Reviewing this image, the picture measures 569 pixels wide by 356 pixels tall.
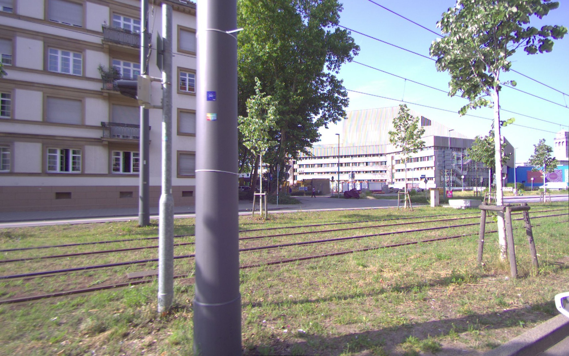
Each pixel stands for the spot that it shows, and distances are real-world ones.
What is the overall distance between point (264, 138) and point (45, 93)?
52.8 feet

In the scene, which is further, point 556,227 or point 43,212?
point 43,212

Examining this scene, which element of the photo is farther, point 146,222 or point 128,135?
point 128,135

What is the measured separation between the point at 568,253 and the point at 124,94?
8.55m

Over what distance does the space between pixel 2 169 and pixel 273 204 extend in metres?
17.5

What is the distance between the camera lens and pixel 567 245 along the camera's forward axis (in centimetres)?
690

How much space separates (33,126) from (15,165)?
252cm

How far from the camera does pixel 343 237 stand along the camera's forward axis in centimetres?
884

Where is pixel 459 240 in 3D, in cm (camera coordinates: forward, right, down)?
(790, 468, 158)

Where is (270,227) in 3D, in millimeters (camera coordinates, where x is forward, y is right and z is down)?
(11032, -605, 1706)

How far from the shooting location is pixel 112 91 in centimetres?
329

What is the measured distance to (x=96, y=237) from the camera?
30.5ft

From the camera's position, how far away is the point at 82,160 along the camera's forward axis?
1964cm

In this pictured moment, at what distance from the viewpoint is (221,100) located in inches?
88.9

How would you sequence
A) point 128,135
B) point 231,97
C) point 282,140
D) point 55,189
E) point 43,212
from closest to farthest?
point 231,97
point 43,212
point 55,189
point 128,135
point 282,140

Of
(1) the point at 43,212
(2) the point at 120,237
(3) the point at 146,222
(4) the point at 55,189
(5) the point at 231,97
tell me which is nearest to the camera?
(5) the point at 231,97

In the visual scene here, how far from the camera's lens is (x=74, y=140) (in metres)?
19.5

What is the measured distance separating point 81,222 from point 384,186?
5337cm

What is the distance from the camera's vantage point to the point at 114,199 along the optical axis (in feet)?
67.3

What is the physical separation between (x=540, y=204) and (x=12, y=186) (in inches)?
1345

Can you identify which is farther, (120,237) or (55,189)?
(55,189)

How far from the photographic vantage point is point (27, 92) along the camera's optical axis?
18.3 metres

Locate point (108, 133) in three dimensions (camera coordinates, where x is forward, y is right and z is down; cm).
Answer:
(2045, -1248, -311)
